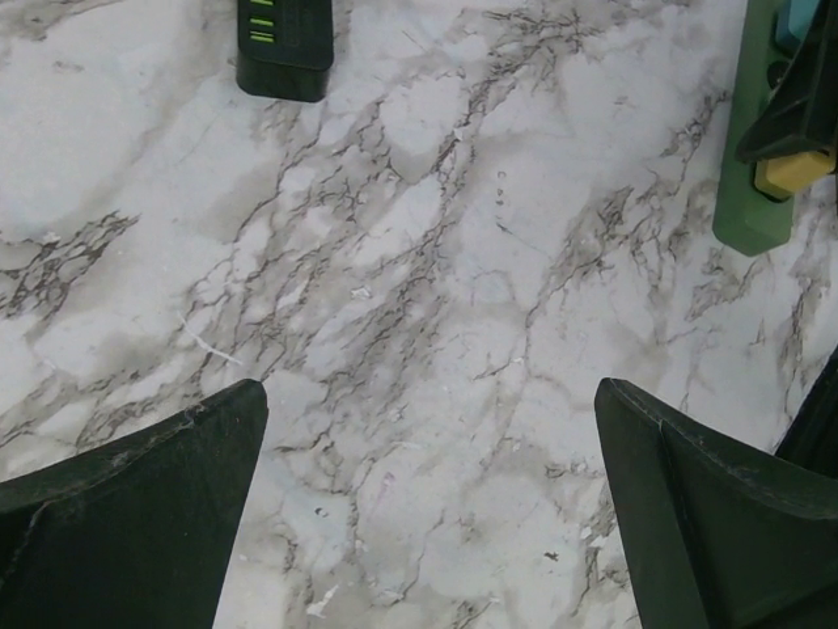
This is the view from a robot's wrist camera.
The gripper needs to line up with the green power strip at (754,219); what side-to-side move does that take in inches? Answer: 8.6 inches right
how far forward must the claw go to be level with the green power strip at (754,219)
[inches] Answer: 9.1 inches
